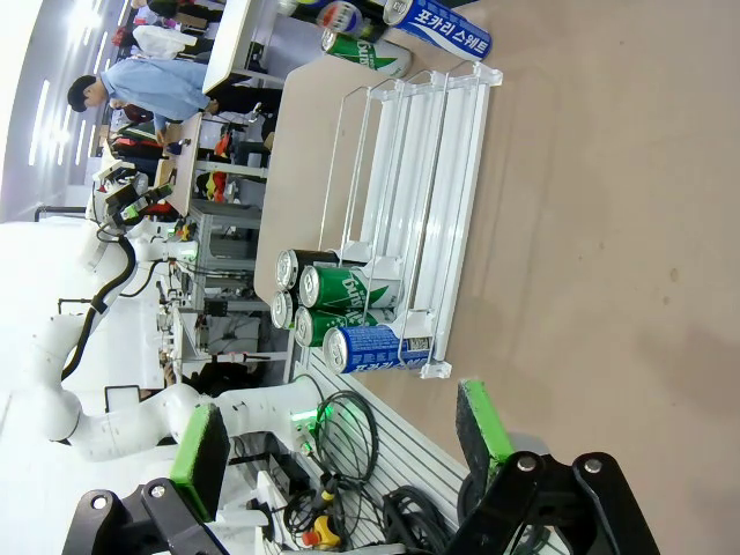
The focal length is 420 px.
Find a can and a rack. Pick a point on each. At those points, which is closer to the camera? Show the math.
Can: at (365, 347), depth ≈ 45.4 cm
Rack: at (420, 138), depth ≈ 55.6 cm
Depths: 45.4 < 55.6
Closer: can
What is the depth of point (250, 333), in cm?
356.6
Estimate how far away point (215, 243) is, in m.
2.91
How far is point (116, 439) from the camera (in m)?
0.77
